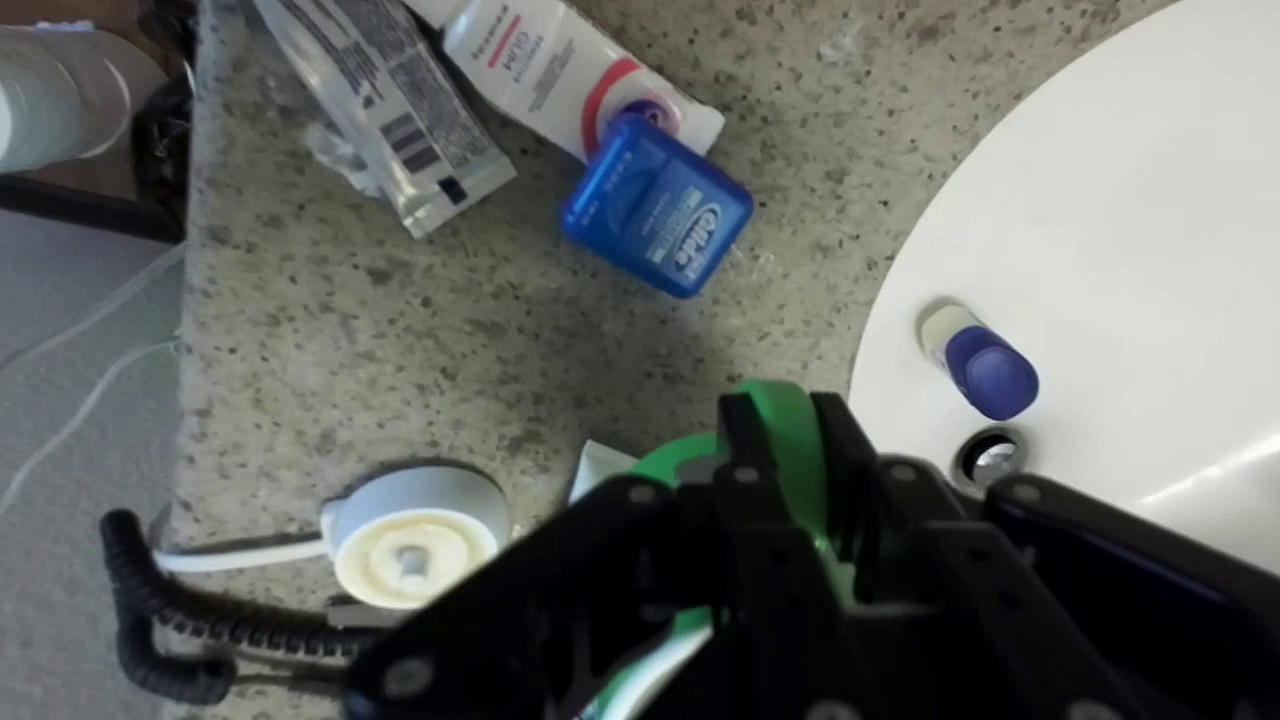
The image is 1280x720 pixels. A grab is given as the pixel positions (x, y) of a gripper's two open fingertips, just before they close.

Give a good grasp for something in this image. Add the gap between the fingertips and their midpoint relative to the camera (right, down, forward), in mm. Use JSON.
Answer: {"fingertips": [[951, 404], [975, 304]], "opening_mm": 39, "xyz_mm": [115, -2, 266]}

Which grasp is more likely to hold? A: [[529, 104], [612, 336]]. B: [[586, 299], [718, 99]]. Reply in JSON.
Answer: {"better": "B", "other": "slips"}

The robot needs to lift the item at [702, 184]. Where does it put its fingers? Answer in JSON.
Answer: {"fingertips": [[600, 288], [709, 116]]}

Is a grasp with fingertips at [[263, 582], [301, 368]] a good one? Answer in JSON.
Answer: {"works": false, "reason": "misses"}

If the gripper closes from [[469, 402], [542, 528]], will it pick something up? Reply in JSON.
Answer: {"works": false, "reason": "slips"}

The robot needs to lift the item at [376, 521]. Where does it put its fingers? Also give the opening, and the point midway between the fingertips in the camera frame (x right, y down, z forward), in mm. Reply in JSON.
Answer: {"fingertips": [[325, 580], [527, 464]], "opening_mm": 84, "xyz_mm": [-77, 57, 257]}

